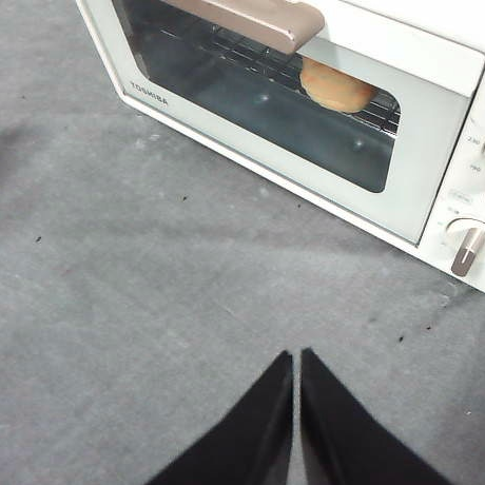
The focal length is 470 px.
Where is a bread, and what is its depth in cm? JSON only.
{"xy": [337, 86], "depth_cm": 31.5}
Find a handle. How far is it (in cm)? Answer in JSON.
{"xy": [259, 16], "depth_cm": 22.7}
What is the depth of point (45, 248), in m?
0.390
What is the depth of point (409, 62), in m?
0.223
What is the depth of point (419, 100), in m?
0.241
